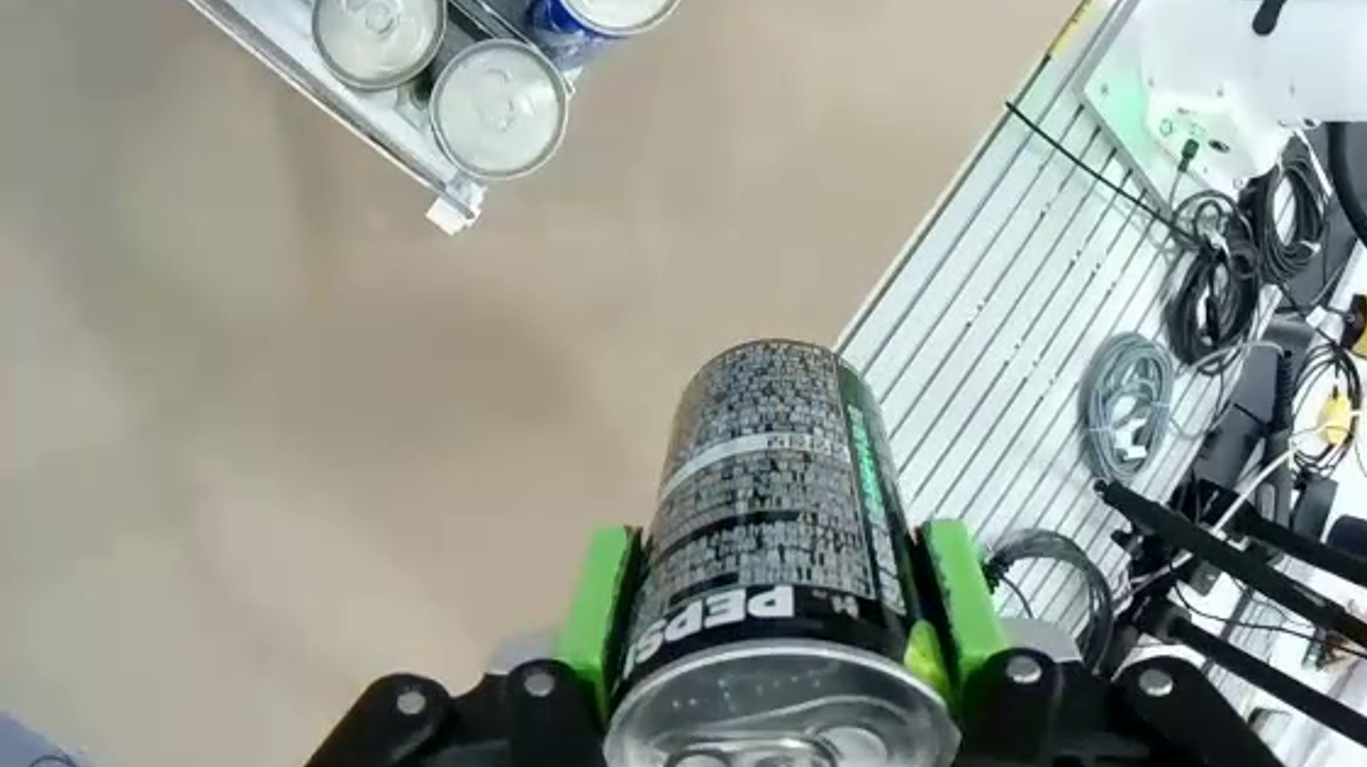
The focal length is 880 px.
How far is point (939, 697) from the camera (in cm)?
9.9
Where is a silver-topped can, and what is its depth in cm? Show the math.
Location: (500, 98)
Endpoints: (451, 158), (548, 61)
Span in the image = √((548 − 451)² + (158 − 61)²) = 137 px
True span ≈ 5.1 cm
Depth = focal length × true span / span in the image = 880 × 5.1 / 137 = 32.8 cm
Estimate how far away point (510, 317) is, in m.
0.44
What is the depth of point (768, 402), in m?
0.16
